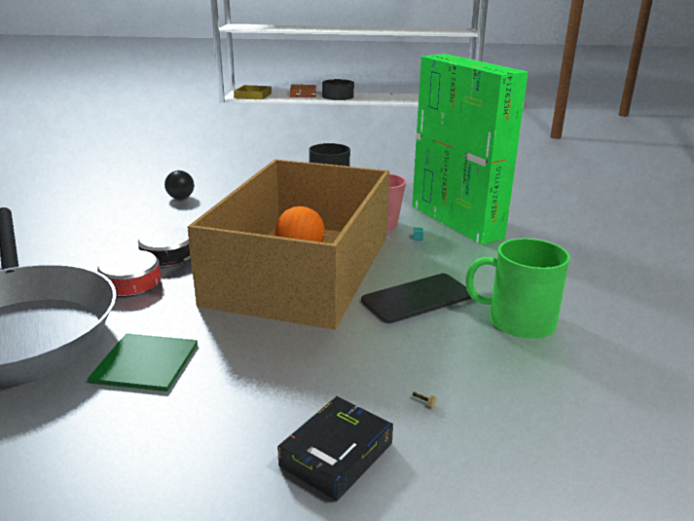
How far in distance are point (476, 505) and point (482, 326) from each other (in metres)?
0.299

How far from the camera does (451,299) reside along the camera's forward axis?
0.861 meters

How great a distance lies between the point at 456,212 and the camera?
42.48 inches

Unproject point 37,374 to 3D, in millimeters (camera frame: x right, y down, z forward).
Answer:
(-349, 128, 701)

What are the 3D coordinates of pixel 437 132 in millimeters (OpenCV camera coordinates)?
(157, -221, 1074)

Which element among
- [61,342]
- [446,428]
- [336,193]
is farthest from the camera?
[336,193]

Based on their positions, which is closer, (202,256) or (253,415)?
(253,415)

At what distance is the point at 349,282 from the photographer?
0.848 meters

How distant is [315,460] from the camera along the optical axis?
0.565 meters

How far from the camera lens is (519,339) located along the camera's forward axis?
31.09 inches

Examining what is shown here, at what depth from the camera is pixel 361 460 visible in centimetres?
57.3

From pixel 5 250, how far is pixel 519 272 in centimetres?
70.7

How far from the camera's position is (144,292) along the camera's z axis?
2.896 feet

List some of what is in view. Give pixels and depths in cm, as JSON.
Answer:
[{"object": "box", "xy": [467, 143], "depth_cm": 101.3}, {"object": "mug", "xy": [525, 287], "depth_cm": 76.3}, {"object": "tile", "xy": [144, 362], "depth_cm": 72.7}, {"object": "can", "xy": [131, 272], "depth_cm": 86.7}]

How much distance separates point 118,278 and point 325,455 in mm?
440

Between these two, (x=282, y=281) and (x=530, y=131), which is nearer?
(x=282, y=281)

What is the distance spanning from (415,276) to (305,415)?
13.66 inches

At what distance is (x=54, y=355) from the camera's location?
69.4cm
